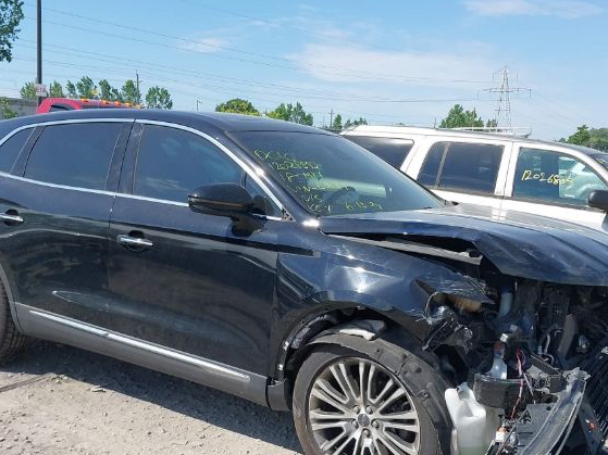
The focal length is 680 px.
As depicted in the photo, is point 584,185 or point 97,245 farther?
point 584,185

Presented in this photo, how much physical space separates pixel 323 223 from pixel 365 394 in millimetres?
864

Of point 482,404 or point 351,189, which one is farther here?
point 351,189

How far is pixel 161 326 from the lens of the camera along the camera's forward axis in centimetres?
380

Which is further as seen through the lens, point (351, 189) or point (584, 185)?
point (584, 185)

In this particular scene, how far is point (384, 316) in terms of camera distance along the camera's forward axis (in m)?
3.15

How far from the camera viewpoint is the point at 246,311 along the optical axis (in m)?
3.48

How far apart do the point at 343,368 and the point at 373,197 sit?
48.0 inches

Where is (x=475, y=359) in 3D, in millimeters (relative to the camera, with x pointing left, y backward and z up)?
(-770, -3034, -595)

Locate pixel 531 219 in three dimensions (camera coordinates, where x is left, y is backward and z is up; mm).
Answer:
(-1300, -3895, 43)

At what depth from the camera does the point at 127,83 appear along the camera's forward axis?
51607 millimetres

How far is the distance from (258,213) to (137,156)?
102 cm

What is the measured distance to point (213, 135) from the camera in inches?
153

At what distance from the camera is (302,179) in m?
3.78

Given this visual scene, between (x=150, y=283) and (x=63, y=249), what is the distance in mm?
738

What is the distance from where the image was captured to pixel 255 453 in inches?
146

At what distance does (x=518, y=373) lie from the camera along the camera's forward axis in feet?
9.82

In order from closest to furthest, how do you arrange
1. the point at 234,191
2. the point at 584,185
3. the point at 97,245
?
the point at 234,191 → the point at 97,245 → the point at 584,185

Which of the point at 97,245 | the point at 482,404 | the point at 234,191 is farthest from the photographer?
the point at 97,245

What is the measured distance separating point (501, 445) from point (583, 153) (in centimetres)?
484

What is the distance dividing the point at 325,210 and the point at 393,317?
0.80 metres

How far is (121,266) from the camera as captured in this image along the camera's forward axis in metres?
3.95

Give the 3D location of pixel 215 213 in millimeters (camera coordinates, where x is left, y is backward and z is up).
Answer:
(454, -3510, 72)
